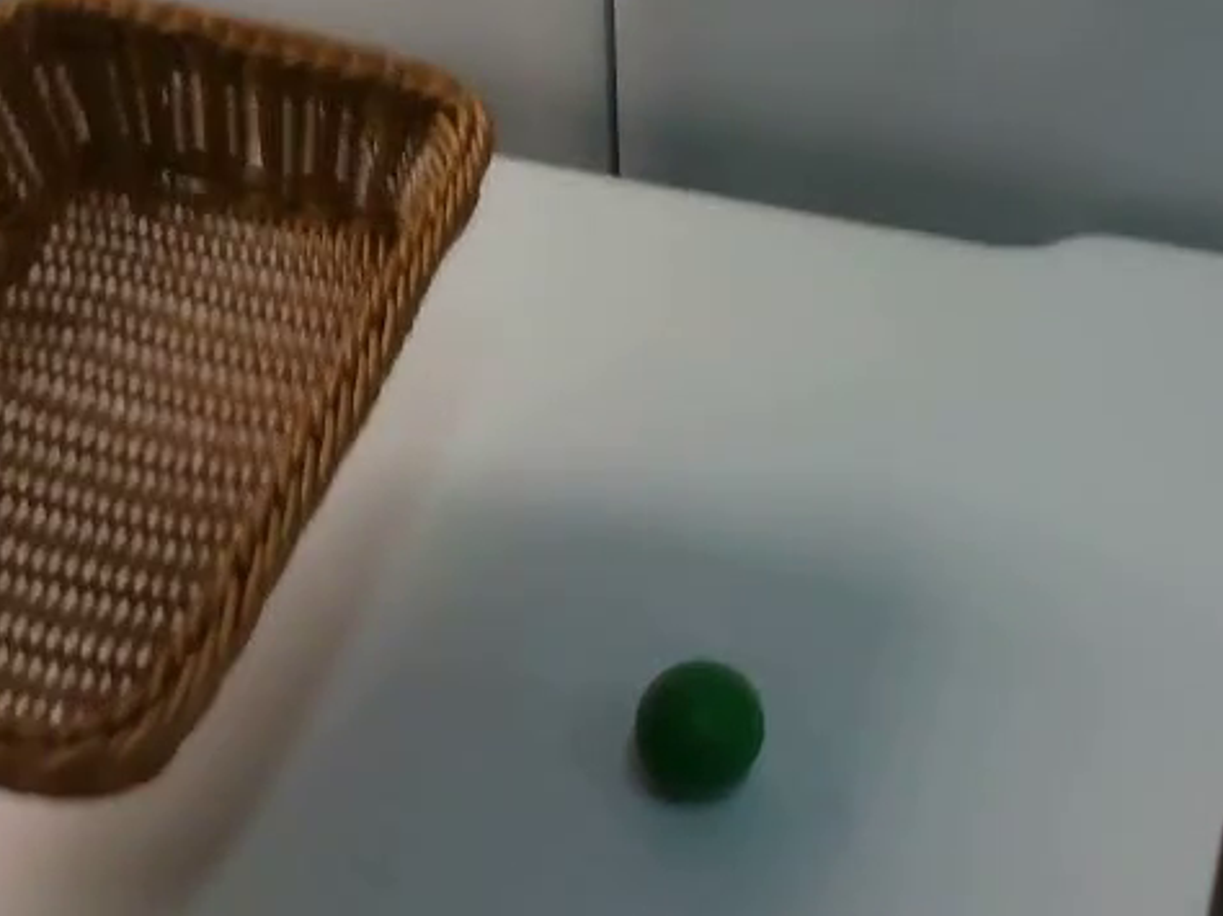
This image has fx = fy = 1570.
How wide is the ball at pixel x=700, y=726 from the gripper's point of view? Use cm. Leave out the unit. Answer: 4
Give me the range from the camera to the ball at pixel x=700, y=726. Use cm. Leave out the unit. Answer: 52
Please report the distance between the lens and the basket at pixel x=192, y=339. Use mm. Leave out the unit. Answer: 595
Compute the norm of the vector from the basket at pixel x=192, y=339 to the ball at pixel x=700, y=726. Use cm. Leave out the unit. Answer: 25
